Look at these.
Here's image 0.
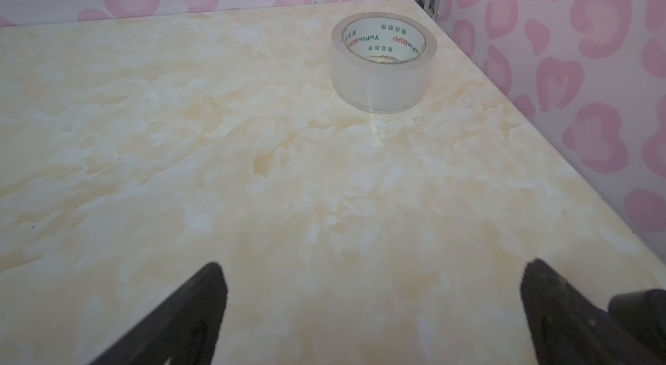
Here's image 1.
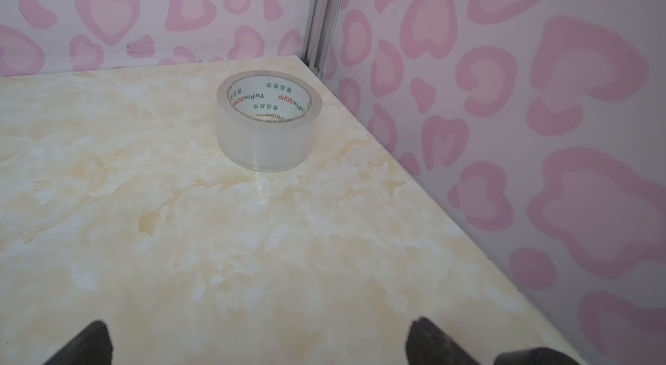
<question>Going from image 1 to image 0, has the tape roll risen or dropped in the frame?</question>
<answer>Risen.</answer>
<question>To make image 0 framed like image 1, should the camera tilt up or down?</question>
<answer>Up.</answer>
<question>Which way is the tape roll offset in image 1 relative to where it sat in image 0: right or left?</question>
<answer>Left.</answer>
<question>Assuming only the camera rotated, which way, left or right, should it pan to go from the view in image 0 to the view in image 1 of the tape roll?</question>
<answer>Right.</answer>
